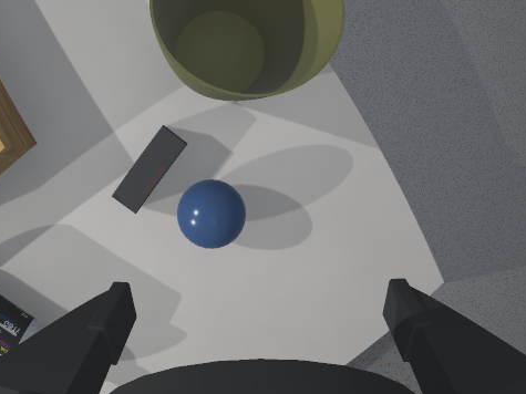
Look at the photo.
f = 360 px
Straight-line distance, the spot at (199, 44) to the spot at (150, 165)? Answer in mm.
94 millimetres
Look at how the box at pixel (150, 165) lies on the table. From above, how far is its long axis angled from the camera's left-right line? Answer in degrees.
51 degrees
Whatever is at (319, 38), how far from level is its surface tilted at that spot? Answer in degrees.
87 degrees
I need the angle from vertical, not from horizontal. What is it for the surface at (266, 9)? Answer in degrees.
6 degrees
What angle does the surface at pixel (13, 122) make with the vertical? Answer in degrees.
0 degrees
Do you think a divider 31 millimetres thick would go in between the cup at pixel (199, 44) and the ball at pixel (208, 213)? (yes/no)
Yes
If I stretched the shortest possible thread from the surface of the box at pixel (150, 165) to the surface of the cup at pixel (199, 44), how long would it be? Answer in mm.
30 millimetres
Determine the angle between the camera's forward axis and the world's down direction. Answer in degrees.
17 degrees
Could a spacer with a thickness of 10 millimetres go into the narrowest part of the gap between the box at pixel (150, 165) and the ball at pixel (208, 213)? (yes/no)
Yes
